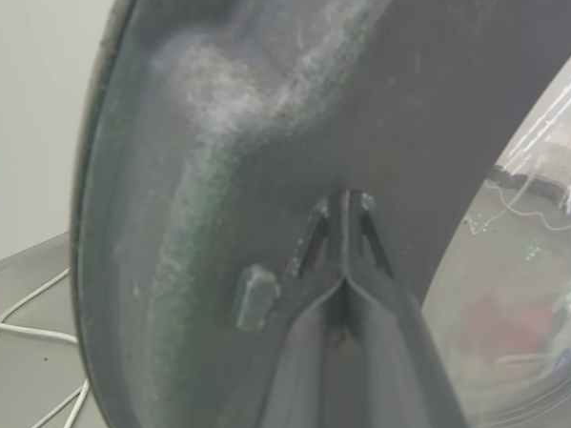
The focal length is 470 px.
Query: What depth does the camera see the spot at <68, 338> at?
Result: around 78.8 cm
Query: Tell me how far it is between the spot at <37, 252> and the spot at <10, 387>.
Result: around 25.0 cm
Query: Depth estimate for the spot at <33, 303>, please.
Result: around 85.4 cm
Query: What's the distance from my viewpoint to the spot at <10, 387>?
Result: around 72.8 cm
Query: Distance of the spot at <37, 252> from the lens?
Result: around 90.1 cm
